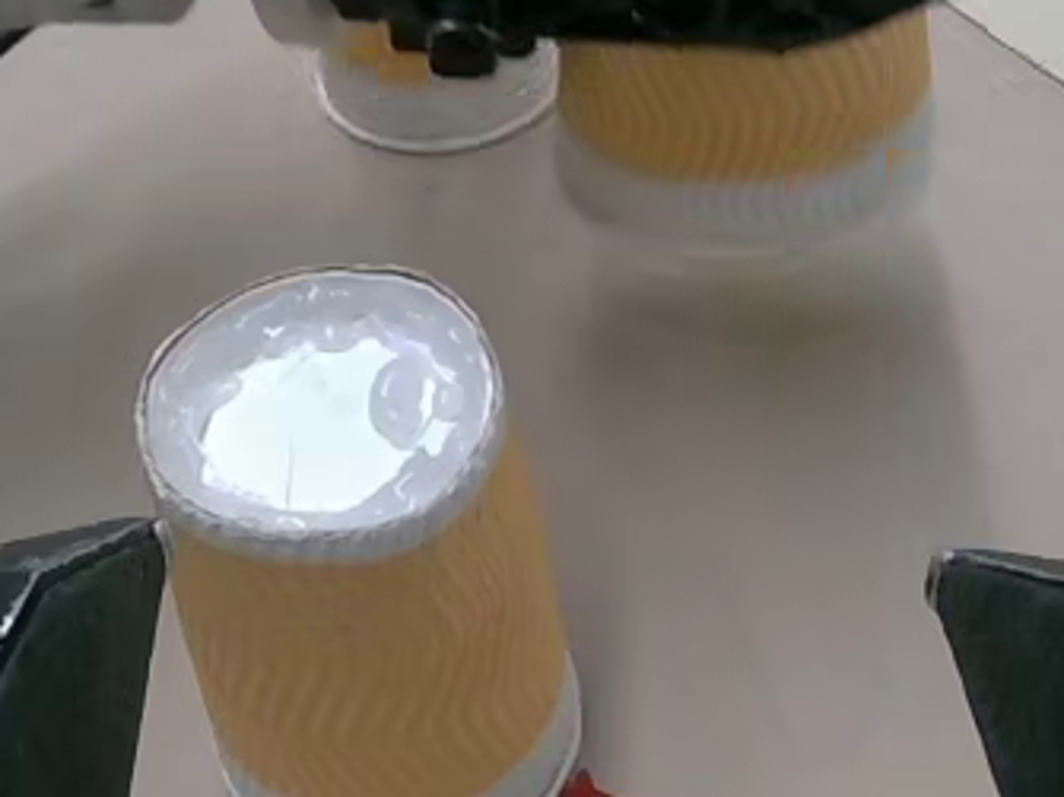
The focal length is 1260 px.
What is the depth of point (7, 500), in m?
0.28
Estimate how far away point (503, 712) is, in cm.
20.2
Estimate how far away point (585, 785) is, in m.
0.23
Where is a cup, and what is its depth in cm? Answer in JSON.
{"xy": [360, 595], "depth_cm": 17.5}
